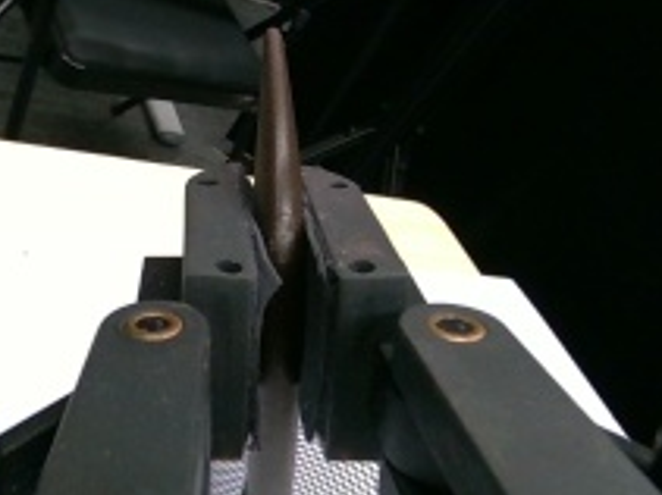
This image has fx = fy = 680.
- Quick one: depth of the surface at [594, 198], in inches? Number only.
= 49.0
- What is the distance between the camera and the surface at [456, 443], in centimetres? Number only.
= 6.6
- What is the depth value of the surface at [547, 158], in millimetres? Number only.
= 1302
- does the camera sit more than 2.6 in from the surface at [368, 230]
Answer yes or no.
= Yes
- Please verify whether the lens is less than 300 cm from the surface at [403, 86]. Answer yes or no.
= Yes
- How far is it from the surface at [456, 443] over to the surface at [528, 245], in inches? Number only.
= 51.5
